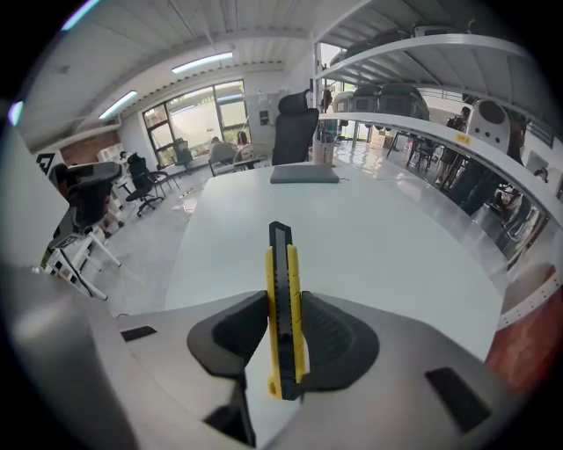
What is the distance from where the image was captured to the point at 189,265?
208 millimetres

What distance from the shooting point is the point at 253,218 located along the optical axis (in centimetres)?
29.7

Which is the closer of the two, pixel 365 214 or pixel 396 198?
pixel 365 214

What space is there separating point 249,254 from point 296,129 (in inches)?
41.22

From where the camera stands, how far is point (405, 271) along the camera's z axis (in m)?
0.172

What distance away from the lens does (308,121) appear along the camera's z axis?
77.5cm

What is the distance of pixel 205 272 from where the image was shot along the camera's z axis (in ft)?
0.650

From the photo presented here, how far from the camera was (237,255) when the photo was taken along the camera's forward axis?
8.77 inches

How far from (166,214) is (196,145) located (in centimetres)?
352.9

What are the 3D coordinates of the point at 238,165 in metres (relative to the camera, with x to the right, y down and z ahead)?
(-0.435, -0.598, 1.179)

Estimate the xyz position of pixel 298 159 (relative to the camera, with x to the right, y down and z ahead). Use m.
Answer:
(0.111, -0.530, 0.966)

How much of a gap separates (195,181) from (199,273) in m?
4.359

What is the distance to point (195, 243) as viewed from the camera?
0.817ft

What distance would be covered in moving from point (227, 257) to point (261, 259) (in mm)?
62

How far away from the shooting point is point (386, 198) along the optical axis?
338 millimetres

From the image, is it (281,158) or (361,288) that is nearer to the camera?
(361,288)

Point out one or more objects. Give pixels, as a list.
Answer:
- utility knife (282, 290)

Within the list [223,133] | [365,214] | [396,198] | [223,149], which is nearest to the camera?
[365,214]
